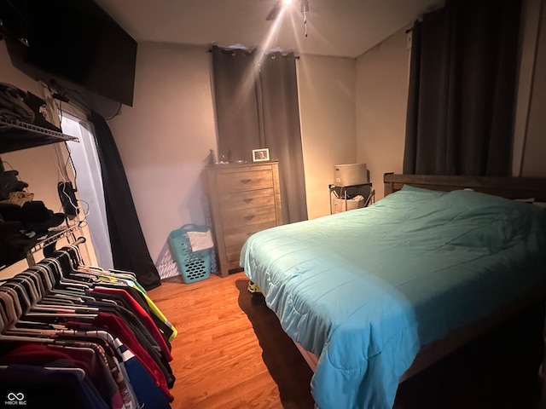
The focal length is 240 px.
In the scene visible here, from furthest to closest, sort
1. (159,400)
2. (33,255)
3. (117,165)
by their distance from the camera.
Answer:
(117,165) > (33,255) > (159,400)

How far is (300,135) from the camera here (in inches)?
122

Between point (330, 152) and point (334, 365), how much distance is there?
285 cm

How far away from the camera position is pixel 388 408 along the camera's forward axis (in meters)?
0.91

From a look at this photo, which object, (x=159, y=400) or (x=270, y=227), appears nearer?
(x=159, y=400)

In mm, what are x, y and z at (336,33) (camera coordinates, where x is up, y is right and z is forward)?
(1831, 680, 2561)

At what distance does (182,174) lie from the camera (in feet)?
9.07

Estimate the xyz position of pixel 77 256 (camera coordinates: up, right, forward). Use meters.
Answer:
(-0.25, -0.92, 1.12)

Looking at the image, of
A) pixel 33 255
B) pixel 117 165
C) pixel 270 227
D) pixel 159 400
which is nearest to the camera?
pixel 159 400

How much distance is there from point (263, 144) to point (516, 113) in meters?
2.28

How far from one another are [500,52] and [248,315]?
9.37 ft

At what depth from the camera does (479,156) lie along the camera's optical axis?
2027mm

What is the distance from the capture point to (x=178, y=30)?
2285 millimetres

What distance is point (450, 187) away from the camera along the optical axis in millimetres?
2199

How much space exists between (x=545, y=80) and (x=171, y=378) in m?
2.92

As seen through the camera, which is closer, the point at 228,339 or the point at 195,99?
the point at 228,339

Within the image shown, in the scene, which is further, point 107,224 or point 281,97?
point 281,97

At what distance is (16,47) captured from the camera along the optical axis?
1214 millimetres

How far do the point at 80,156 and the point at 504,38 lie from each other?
3759 millimetres

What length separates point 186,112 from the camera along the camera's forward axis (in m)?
2.69

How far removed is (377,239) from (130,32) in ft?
9.37

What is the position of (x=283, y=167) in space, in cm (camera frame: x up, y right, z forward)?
(48, 14, 307)

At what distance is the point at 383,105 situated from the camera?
2.95 m
